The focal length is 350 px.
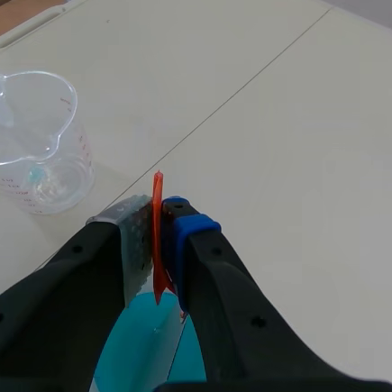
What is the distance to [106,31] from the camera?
0.435 metres

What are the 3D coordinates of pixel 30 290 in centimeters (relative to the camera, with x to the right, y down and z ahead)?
(-3.4, 1.9, 7.1)

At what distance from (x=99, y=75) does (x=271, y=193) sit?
23.5 cm

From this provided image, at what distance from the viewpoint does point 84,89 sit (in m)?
0.386

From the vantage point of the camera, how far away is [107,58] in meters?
0.411

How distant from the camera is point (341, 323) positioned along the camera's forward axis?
0.261 metres

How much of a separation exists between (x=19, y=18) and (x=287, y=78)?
0.725 meters

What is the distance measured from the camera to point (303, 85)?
382 mm

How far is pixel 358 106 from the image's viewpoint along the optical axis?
14.42 inches

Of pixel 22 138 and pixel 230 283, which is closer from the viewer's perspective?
pixel 230 283

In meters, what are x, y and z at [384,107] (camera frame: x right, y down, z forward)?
(0.194, -0.091, 0.364)

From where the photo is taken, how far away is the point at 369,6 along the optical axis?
54.6cm

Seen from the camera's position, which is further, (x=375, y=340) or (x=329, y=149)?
(x=329, y=149)

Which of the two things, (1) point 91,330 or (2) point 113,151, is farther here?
(2) point 113,151

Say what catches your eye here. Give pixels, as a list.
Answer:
- thin orange handle (158, 188)

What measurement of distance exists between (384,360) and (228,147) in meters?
0.216

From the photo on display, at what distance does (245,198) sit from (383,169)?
0.438ft

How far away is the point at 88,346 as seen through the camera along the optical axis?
3.39 inches
